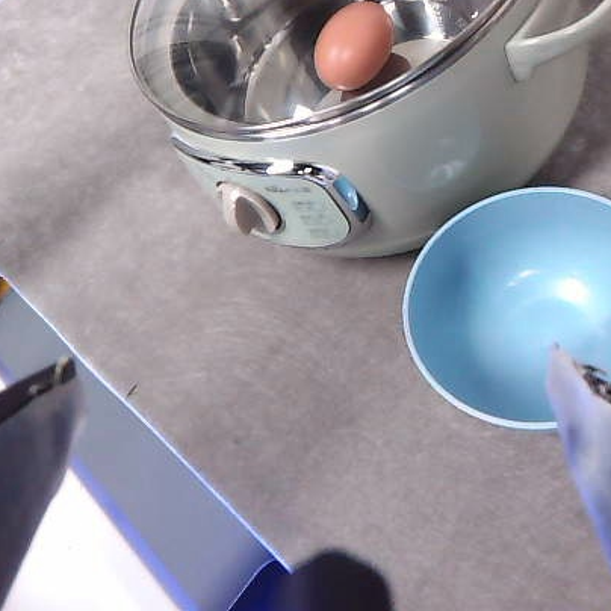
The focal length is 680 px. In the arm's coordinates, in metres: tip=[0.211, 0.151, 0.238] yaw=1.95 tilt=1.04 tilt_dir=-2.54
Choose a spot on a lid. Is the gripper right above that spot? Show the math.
Lid: pixel (227, 21)
Where the gripper would land: (494, 586)
Offset right in the picture ≈ -0.114 m
Offset up in the picture ≈ 0.329 m
Picture right, in the arm's axes = (cos(yaw), sin(yaw)) = (cos(1.95), sin(1.95)) = (-0.370, 0.929)
Picture up, in the arm's axes = (-sin(yaw), cos(yaw)) = (-0.929, -0.370)
Move = offset right × picture right + offset up × picture up = -0.114 × (-0.370, 0.929) + 0.329 × (-0.929, -0.370) = (-0.263, -0.228) m
Goal = tip + move = (0.211, 0.151) + (-0.263, -0.228) = (-0.052, -0.077) m
Distance to move = √((-0.263)² + (-0.228)²) = 0.348 m
Lined up (within 0.02 m)? 0.348 ≥ 0.02, so no
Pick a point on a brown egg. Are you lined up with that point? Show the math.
Brown egg: pixel (356, 40)
Where the gripper would land: (494, 586)
Offset right in the picture ≈ -0.028 m
Offset up in the picture ≈ 0.276 m
Picture right, in the arm's axes = (cos(yaw), sin(yaw)) = (cos(1.95), sin(1.95)) = (-0.370, 0.929)
Picture up, in the arm's axes = (-sin(yaw), cos(yaw)) = (-0.929, -0.370)
Move = offset right × picture right + offset up × picture up = -0.028 × (-0.370, 0.929) + 0.276 × (-0.929, -0.370) = (-0.246, -0.128) m
Goal = tip + move = (0.211, 0.151) + (-0.246, -0.128) = (-0.035, 0.023) m
Distance to move = √((-0.246)² + (-0.128)²) = 0.277 m
Lined up (within 0.02 m)? 0.277 ≥ 0.02, so no
